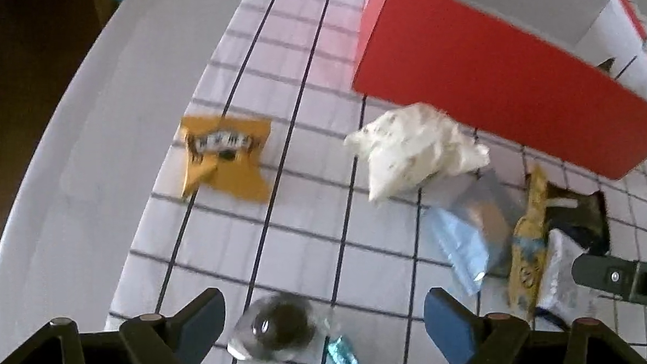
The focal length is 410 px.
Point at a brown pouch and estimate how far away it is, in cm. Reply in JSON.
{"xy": [224, 147], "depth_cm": 23.8}
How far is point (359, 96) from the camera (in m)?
0.307
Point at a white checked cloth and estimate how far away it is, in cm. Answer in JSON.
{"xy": [282, 63], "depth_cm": 30.8}
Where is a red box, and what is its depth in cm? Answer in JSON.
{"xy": [468, 40], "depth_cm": 23.7}
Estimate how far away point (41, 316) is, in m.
0.189
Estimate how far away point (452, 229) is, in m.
0.253
